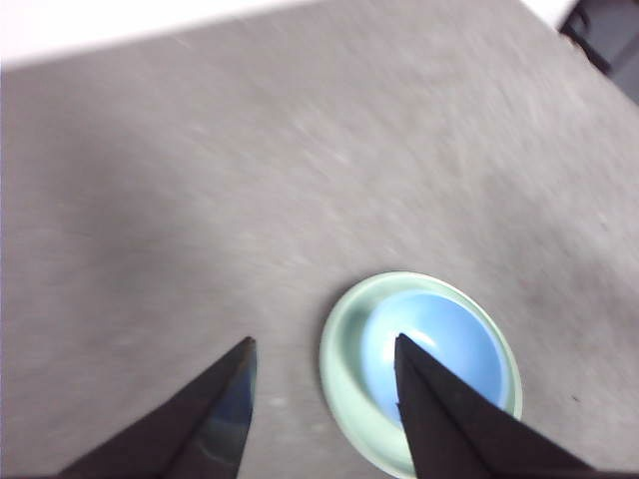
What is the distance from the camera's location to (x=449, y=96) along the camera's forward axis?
67.8cm

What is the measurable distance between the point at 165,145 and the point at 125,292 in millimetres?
182

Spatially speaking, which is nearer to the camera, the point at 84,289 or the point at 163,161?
the point at 84,289

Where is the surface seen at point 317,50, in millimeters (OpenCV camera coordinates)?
(-14, -273, 654)

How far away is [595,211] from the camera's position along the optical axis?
635mm

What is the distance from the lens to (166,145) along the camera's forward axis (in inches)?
20.44

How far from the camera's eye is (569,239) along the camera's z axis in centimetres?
59.8

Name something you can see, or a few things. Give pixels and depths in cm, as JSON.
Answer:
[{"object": "blue bowl", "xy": [450, 344], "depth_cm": 45.9}]

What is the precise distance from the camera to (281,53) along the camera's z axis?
63.4 centimetres

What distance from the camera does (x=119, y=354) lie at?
401mm

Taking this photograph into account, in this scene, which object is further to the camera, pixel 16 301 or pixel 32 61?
pixel 32 61

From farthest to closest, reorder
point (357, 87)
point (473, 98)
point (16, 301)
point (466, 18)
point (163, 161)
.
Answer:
point (466, 18) → point (473, 98) → point (357, 87) → point (163, 161) → point (16, 301)

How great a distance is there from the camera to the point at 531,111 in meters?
0.71

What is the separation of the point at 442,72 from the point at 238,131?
347 millimetres

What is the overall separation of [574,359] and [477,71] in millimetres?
456

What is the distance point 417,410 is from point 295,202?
0.44 m

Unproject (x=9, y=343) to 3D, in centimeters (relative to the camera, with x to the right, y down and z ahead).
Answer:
(-26.8, 8.8, 38.4)

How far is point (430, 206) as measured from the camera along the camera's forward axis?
570 millimetres
